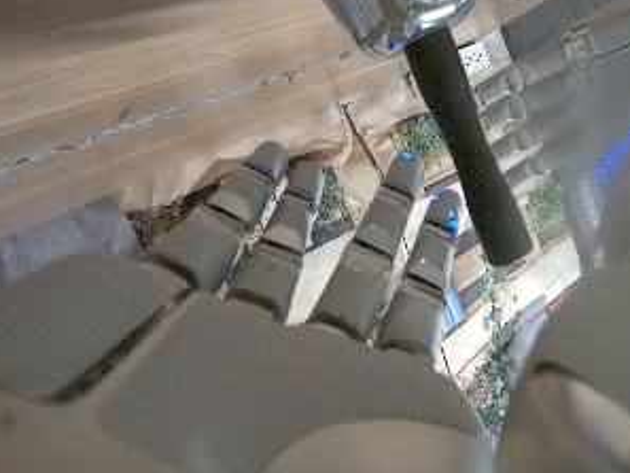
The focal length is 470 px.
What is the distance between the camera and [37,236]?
515 millimetres

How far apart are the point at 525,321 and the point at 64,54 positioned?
86.4 centimetres

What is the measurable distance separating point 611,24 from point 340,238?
43.8 cm

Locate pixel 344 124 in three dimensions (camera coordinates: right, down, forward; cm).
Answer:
(4.8, -15.9, 71.2)

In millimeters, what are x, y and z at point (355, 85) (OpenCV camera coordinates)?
(57, -188, 627)

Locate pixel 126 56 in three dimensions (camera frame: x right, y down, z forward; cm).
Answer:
(-7.5, -6.8, 19.9)

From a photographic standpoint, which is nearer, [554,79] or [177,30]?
[177,30]

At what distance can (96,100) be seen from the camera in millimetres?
237

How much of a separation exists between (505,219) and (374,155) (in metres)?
0.593

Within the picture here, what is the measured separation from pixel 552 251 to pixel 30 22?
38.79 inches

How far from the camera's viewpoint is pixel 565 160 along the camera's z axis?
0.337m

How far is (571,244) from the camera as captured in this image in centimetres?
98.2

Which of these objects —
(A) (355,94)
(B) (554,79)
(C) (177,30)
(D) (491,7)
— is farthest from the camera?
(A) (355,94)

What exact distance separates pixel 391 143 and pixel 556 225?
1.518 feet

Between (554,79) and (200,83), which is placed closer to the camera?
(200,83)

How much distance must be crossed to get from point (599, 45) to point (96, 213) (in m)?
0.498

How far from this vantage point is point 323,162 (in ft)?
2.222

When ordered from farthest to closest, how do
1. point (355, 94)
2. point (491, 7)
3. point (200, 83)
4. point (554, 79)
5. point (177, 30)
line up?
point (355, 94), point (491, 7), point (554, 79), point (200, 83), point (177, 30)

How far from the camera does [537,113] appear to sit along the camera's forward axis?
0.332 meters

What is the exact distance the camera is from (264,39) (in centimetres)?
26.1

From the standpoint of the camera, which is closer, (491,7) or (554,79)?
(554,79)

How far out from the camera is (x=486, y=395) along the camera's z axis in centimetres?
76.7

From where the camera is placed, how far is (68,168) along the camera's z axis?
34.5 centimetres
